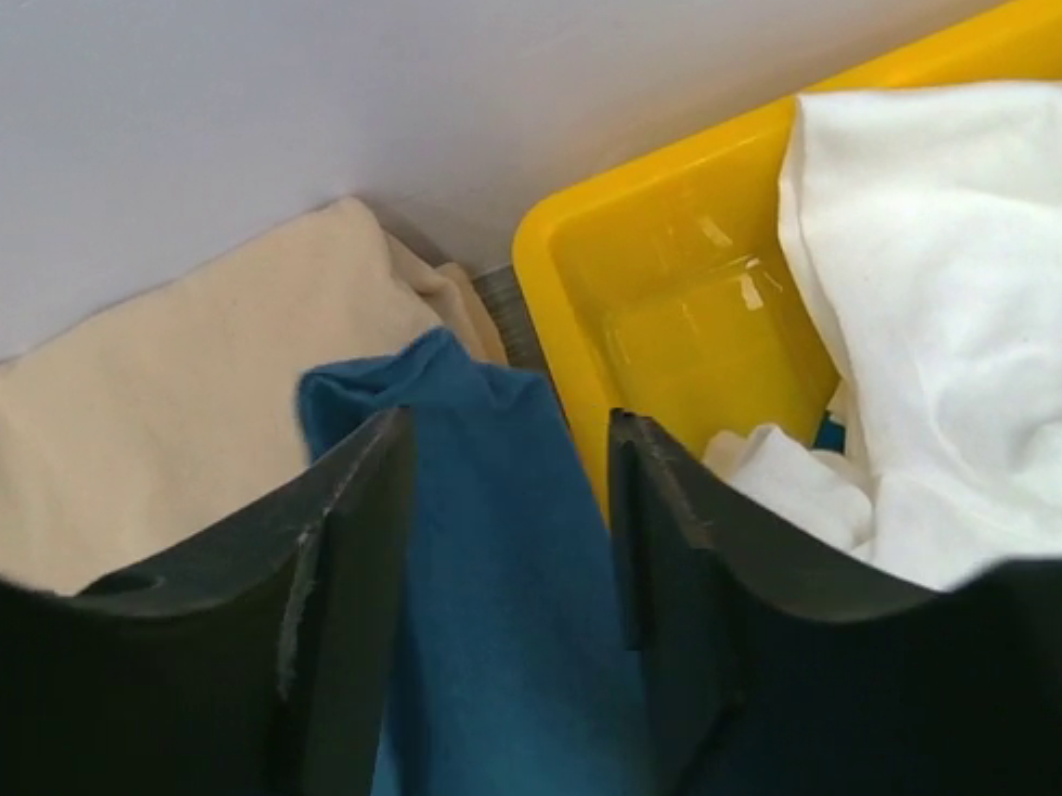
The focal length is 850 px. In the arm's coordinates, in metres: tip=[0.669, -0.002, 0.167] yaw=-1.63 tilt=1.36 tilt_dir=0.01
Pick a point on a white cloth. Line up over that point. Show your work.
White cloth: pixel (995, 241)
Going straight down, the gripper lands at: (598, 543)
Error right in the image ~ 0.109 m
Error up in the image ~ 0.074 m
Image right, in the arm's axes = (cos(yaw), sin(yaw)) = (cos(-1.63), sin(-1.63)) = (-0.059, -0.998)
Image up, in the arm's axes = (-sin(yaw), cos(yaw)) = (0.998, -0.059)
Move = error right * image right + error up * image up = 0.109 * (-0.059, -0.998) + 0.074 * (0.998, -0.059) = (0.067, -0.113) m
Goal = tip + move = (0.669, -0.002) + (0.067, -0.113) = (0.736, -0.115) m
Length of the move = sqrt(0.067**2 + (-0.113)**2) = 0.131 m
Lined up before the move (within 0.02 m)? 0.131 >= 0.02, so no
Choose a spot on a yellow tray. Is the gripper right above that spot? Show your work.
Yellow tray: pixel (659, 293)
Going straight down, the gripper lands at: (598, 543)
Error right in the image ~ 0.014 m
Error up in the image ~ 0.098 m
Image right, in the arm's axes = (cos(yaw), sin(yaw)) = (cos(-1.63), sin(-1.63)) = (-0.059, -0.998)
Image up, in the arm's axes = (-sin(yaw), cos(yaw)) = (0.998, -0.059)
Move = error right * image right + error up * image up = 0.014 * (-0.059, -0.998) + 0.098 * (0.998, -0.059) = (0.097, -0.020) m
Goal = tip + move = (0.669, -0.002) + (0.097, -0.020) = (0.766, -0.022) m
Length of the move = sqrt(0.097**2 + (-0.020)**2) = 0.099 m
Lined up (within 0.02 m)? 0.099 >= 0.02, so no
